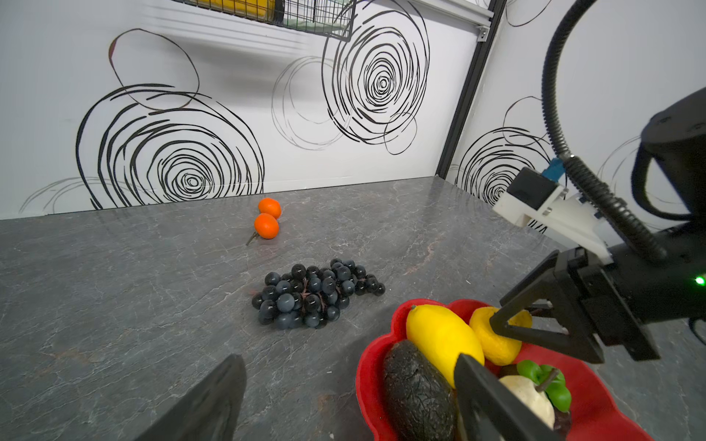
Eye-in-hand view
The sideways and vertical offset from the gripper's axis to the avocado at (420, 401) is 56 mm to the right and 121 mm down.
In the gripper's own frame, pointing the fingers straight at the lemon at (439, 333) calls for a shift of 86 mm to the right and 108 mm down.
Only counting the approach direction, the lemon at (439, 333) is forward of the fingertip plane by 105 mm.
